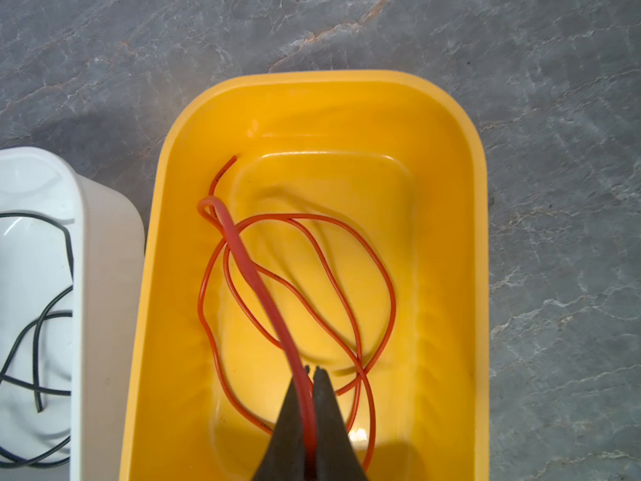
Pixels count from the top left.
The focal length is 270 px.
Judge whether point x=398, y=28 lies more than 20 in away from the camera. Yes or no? No.
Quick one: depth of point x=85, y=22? 9.3 in.
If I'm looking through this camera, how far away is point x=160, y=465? 5.6 in.
